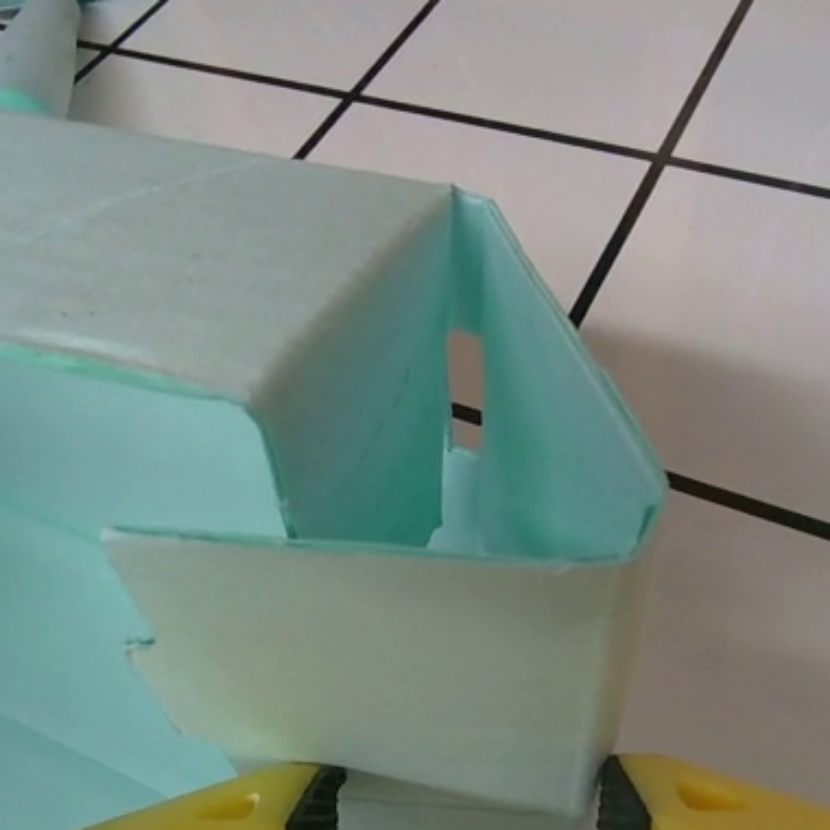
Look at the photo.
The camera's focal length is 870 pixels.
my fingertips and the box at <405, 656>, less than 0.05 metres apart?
Yep.
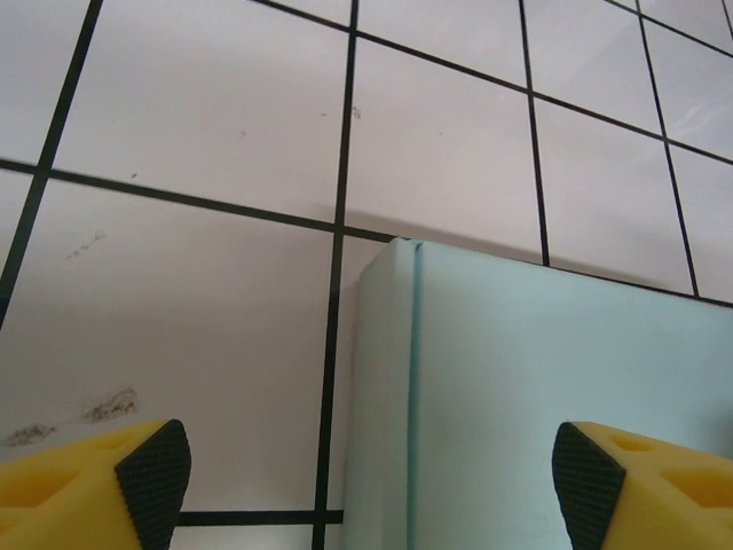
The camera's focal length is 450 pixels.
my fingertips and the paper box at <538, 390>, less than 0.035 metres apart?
Nope.
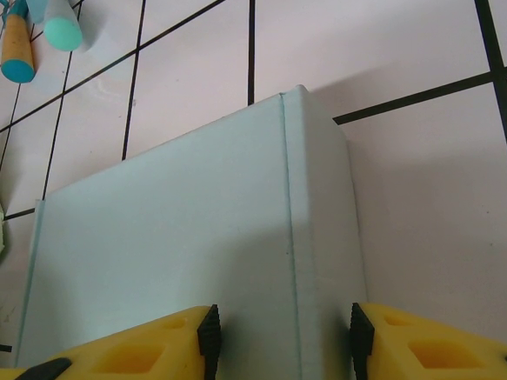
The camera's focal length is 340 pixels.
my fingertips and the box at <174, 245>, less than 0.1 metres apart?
Yep.
